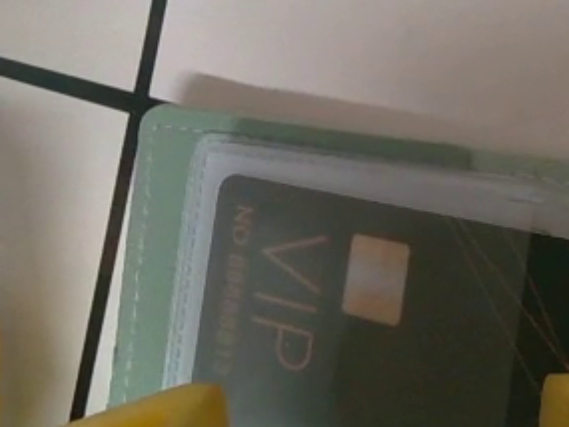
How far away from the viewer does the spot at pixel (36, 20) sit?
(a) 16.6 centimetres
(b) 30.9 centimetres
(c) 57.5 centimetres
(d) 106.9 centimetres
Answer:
(a) 16.6 centimetres
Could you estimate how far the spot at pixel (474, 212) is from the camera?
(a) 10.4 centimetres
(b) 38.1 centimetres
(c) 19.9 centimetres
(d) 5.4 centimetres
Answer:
(a) 10.4 centimetres
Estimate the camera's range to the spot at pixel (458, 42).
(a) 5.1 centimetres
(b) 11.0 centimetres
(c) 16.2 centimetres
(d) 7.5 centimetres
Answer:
(b) 11.0 centimetres
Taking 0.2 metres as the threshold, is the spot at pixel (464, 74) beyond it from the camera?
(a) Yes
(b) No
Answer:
(b) No
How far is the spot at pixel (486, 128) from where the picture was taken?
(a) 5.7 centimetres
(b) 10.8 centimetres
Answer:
(b) 10.8 centimetres
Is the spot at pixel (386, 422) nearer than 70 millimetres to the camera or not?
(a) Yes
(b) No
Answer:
(b) No
